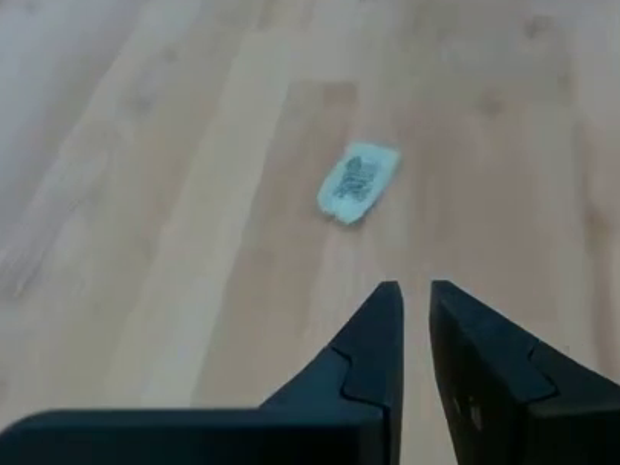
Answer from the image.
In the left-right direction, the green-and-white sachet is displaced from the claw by 1.4 cm to the left.
